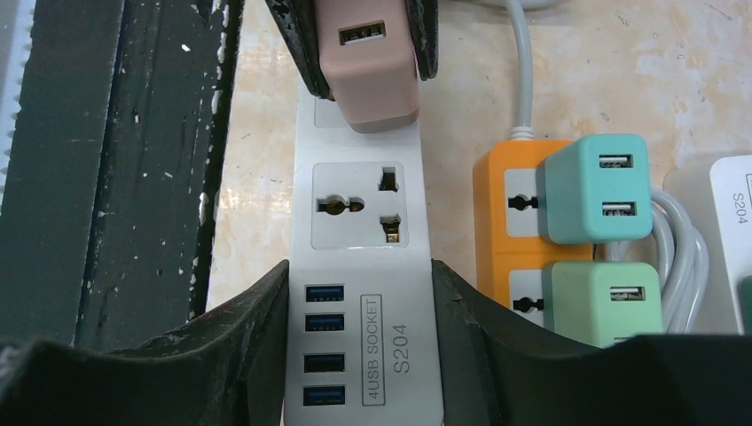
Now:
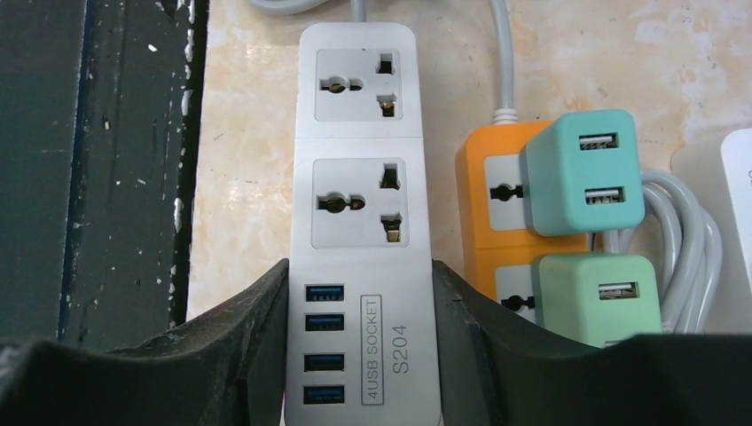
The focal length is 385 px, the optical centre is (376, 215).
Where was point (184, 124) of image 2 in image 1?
[213, 122]
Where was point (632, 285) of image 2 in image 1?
[639, 289]
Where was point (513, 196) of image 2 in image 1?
[529, 206]
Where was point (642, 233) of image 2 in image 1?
[637, 246]
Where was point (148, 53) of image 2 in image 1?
[181, 53]
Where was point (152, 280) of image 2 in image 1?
[174, 270]
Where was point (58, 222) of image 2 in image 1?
[83, 210]
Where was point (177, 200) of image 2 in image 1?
[203, 194]
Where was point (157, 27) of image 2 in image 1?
[191, 28]
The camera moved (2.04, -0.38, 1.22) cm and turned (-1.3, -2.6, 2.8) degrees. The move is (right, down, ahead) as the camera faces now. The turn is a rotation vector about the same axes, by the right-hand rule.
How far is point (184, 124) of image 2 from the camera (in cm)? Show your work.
Match in image 1: (213, 122)
Lens distortion: small
With the camera's turn undone = (213, 122) rotated by (1.3, 2.6, -2.8) degrees = (228, 122)
Parallax in x = 228 - 184 = 44 px
Pixels from centre = 228 - 376 = -148 px
Depth = (focal length · move right - pixels from centre · move ahead) / parallax = (385 · 2.04 - (-148) · 1.22) / 44 = (785.4 - (-180.56)) / 44 = 965.96 / 44 = 22.0 cm
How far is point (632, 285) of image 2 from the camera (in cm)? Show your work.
Match in image 1: (639, 289)
Lens distortion: small
With the camera's turn undone = (639, 289) rotated by (1.3, 2.6, -2.8) degrees = (668, 269)
Parallax in x = 668 - 632 = 36 px
Pixels from centre = 668 - 376 = 292 px
Depth = (focal length · move right - pixels from centre · move ahead) / parallax = (385 · 2.04 - 292 · 1.22) / 36 = (785.4 - 356.24) / 36 = 429.16 / 36 = 11.9 cm
